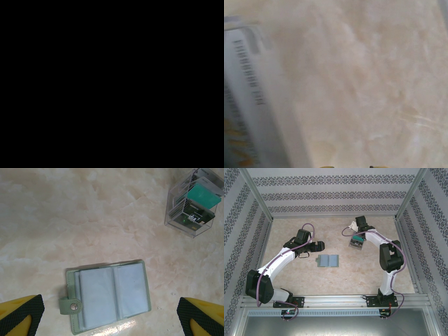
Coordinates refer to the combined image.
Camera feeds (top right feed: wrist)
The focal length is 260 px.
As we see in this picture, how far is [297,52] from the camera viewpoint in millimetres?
188

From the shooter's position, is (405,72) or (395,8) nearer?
(395,8)

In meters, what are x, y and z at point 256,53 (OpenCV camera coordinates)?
(-0.027, -0.010, 0.089)

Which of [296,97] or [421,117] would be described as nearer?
[296,97]

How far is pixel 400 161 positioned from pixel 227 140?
221 mm

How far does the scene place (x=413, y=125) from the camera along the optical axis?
296mm

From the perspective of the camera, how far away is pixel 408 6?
25.9 cm

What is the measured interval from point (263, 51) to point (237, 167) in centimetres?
6.1

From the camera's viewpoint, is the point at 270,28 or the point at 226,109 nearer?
the point at 226,109

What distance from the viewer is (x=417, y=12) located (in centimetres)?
27.1

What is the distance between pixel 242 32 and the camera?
8.6cm

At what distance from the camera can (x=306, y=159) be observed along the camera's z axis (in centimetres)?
10.8

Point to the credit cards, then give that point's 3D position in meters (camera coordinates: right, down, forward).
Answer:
[230,119], at (-0.043, 0.014, 0.107)

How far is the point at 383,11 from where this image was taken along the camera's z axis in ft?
0.780

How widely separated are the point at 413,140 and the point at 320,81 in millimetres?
156

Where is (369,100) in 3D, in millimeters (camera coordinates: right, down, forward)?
(32, 16, 243)

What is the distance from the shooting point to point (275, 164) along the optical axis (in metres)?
0.108

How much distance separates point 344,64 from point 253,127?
0.126 metres
